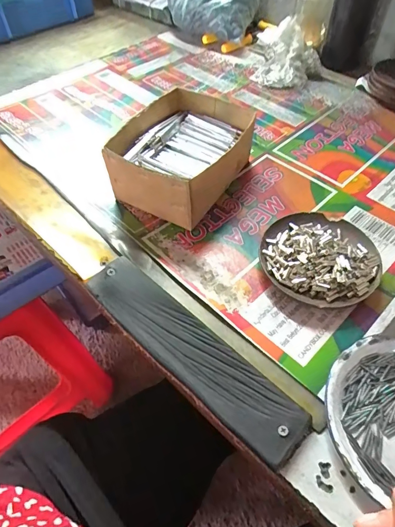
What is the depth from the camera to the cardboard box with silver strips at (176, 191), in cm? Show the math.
Edge pixels: (120, 128), (236, 177)
Actual span across the view ≈ 14.7 cm
Apparent span = √((236 - 120)² + (177 - 128)²) = 126 px
Focal length ≈ 360 px
Depth = focal length × actual span / apparent span = 360 × 14.7 / 126 = 42.0 cm
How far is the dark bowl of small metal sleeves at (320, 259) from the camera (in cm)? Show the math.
Edge pixels: (259, 259), (381, 259)
Actual span across the view ≈ 12.2 cm
Apparent span = 381 - 259 = 122 px
Depth = focal length × actual span / apparent span = 360 × 12.2 / 122 = 36.0 cm
